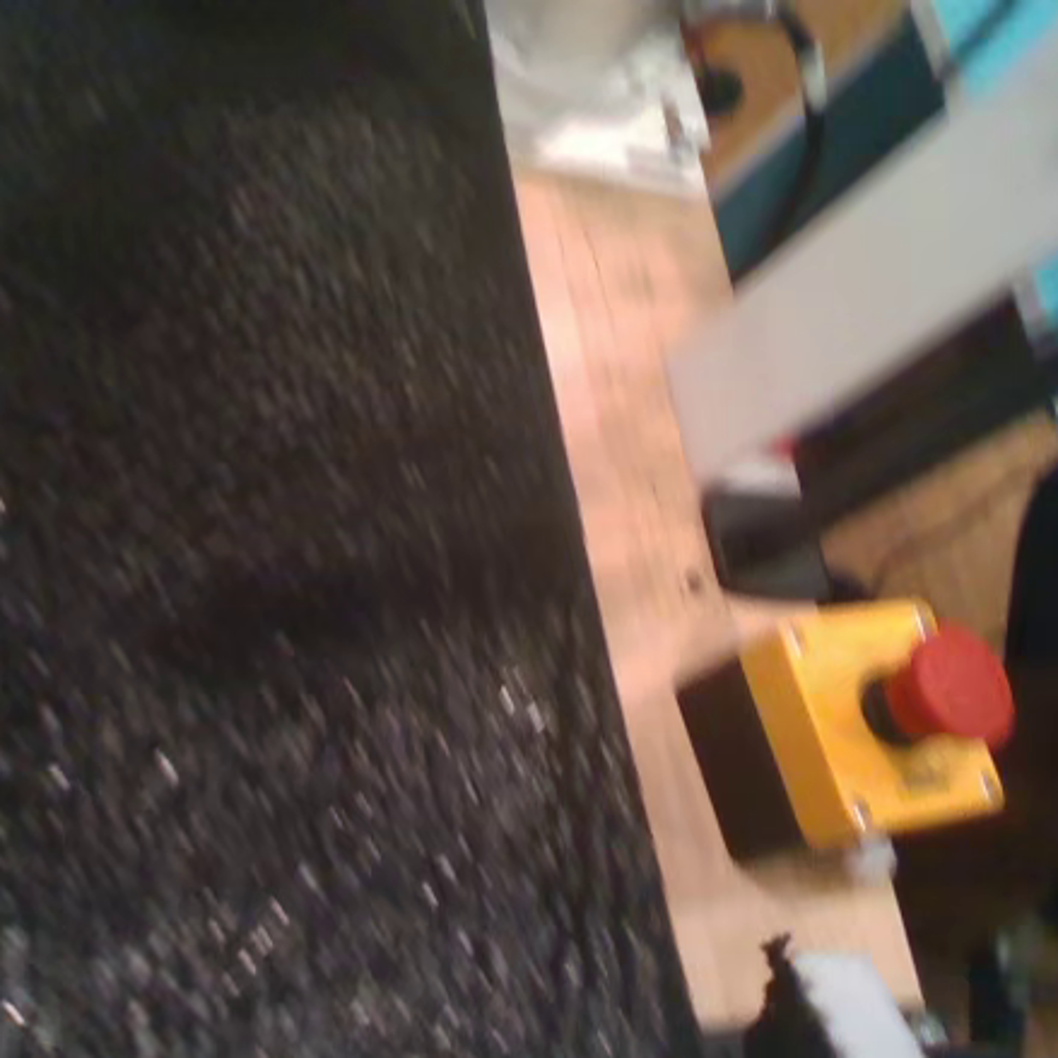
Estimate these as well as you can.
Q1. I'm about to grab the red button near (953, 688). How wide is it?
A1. 3.9 cm

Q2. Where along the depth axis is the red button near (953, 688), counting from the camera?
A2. 44.1 cm

